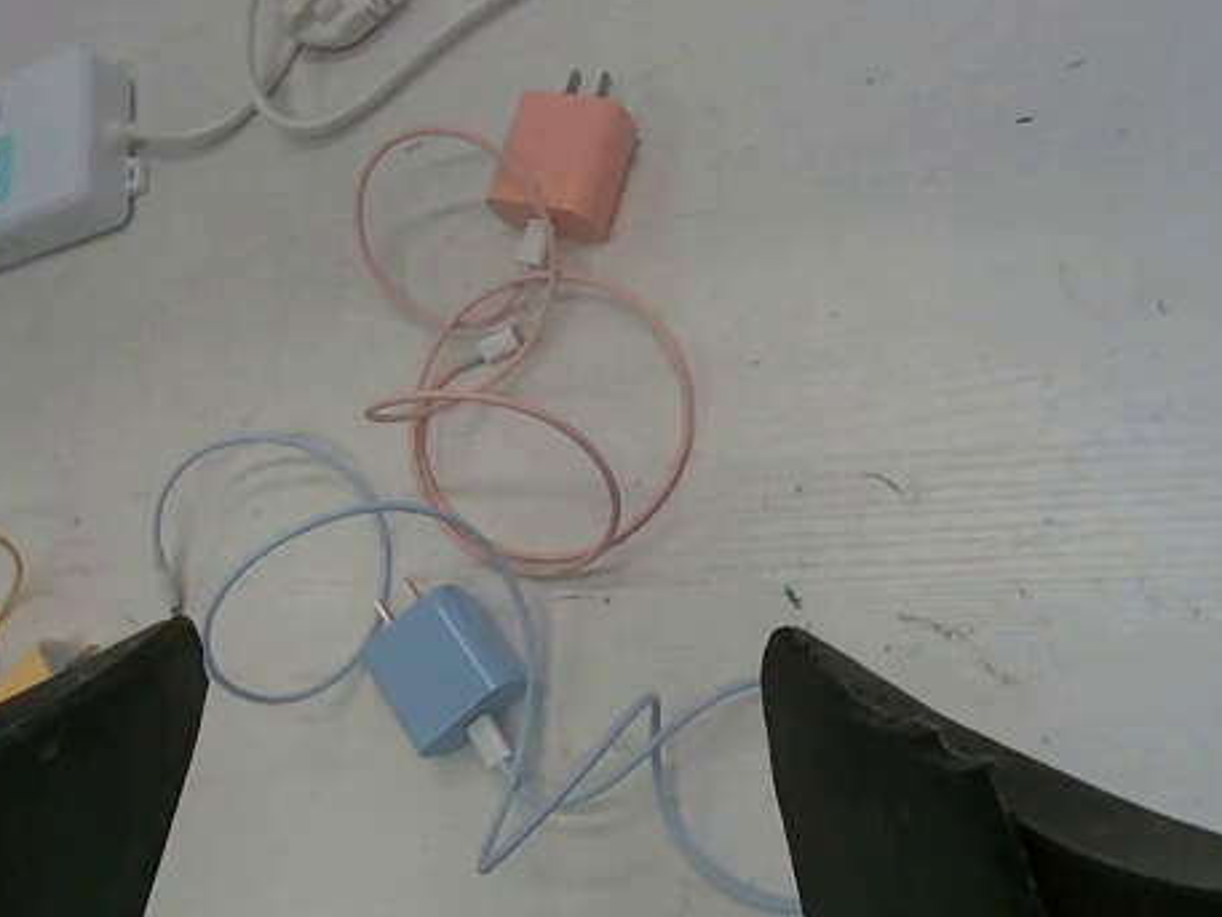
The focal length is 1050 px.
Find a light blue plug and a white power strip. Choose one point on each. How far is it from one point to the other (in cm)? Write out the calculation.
Light blue plug: pixel (445, 667), depth ~ 34.4 cm
White power strip: pixel (4, 177), depth ~ 47.0 cm
Offset in the image plane ~ 29.3 cm
Depth offset = 47.0 - 34.4 = 12.6 cm
Straight-line distance = sqrt(offset in the image plane**2 + depth offset**2) = sqrt(29.3**2 + 12.6**2) = 31.9 cm
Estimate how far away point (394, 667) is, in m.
0.35
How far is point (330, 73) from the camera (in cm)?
44.1
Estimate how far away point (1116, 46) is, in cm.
31.6
